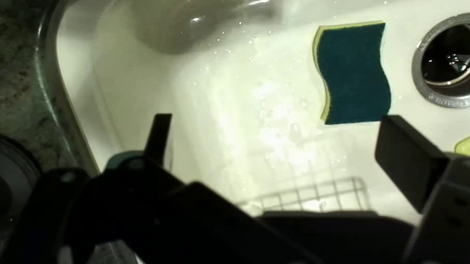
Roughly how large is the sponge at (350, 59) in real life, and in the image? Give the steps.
Actual size ≈ 12.1 cm
Edges: (347, 25), (356, 122)
Size in the image = √((356 − 347)² + (122 − 25)²) = 97 px
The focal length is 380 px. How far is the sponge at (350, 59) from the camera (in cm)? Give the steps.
Distance from the camera = focal length × actual size / size in the image = 380 × 12.1 / 97 = 47.4 cm
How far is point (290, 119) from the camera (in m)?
0.472
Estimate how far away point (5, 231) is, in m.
0.276
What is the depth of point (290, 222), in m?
0.093
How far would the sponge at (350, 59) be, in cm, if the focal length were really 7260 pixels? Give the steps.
Distance from the camera = focal length × actual size / size in the image = 7260 × 12.1 / 97 = 905.6 cm
